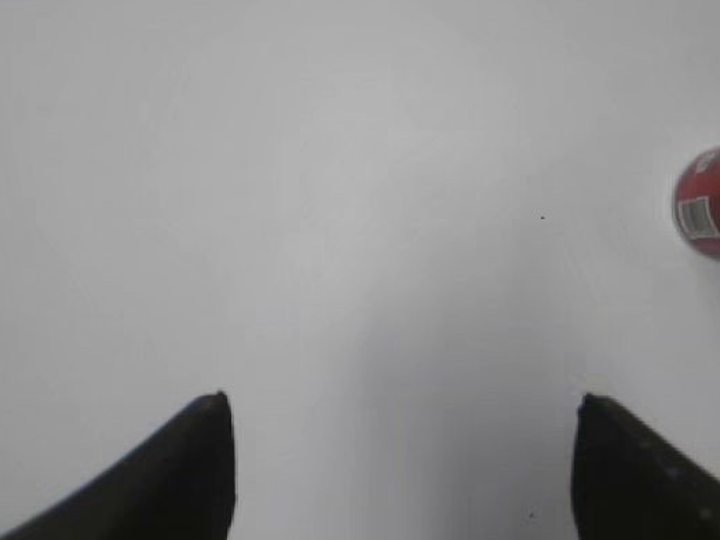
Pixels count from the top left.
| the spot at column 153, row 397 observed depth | 347 mm |
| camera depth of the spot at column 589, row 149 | 345 mm |
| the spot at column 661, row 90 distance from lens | 344 mm |
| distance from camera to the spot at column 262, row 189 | 348 mm |
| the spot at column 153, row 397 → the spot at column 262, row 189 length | 118 mm |
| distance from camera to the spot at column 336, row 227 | 347 mm |
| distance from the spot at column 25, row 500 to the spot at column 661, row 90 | 382 mm |
